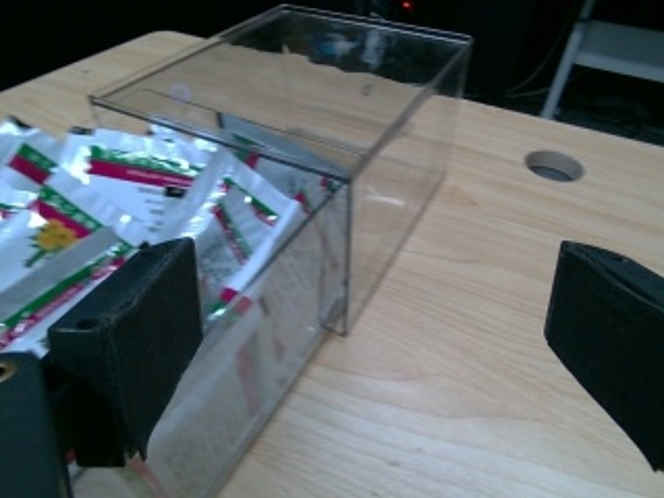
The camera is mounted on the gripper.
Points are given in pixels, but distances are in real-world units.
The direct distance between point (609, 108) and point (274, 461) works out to 2064 mm.
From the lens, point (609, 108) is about 1795 mm away.
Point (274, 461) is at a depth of 211 mm.
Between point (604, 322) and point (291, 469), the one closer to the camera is point (604, 322).
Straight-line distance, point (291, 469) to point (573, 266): 170 mm.
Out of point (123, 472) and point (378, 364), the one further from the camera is point (378, 364).
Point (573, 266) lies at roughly 87 mm from the camera.
